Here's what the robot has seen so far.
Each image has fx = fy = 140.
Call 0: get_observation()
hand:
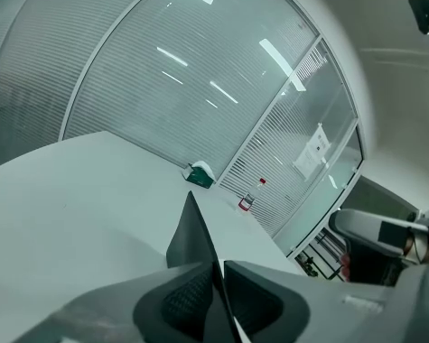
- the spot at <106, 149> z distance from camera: 45.9 cm
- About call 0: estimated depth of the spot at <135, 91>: 63.8 cm
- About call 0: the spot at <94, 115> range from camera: 60.1 cm
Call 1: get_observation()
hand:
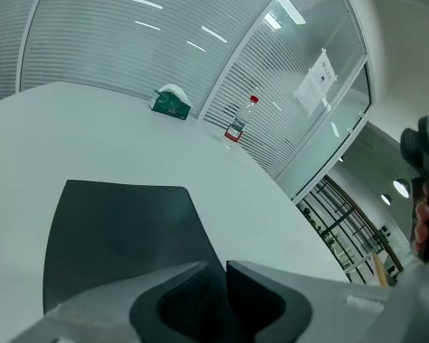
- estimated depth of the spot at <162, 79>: 60.2 cm
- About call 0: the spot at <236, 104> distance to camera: 82.1 cm
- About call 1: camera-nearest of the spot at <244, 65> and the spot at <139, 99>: The spot at <139, 99>
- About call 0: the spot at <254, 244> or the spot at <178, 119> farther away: The spot at <178, 119>
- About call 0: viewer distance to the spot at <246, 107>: 84.8 cm
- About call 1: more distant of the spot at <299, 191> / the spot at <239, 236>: The spot at <299, 191>
